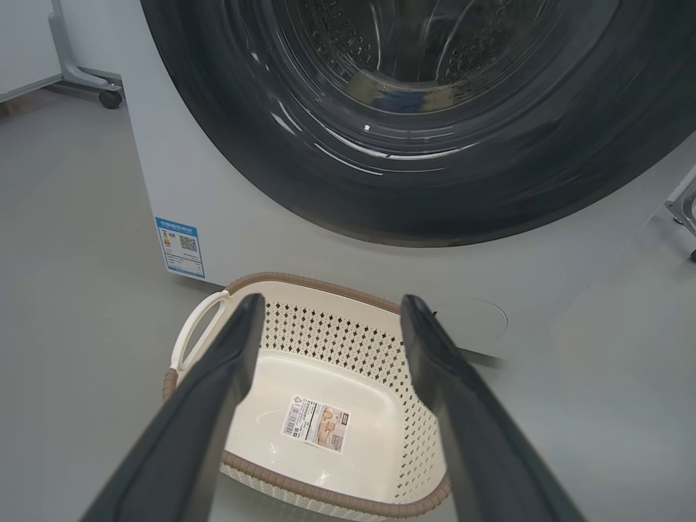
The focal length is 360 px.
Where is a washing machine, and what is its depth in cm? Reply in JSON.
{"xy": [429, 149], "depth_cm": 36.1}
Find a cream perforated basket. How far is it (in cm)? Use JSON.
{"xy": [333, 354], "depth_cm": 50.1}
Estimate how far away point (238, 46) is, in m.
0.330
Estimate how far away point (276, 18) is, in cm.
33.0
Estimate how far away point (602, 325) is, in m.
0.653
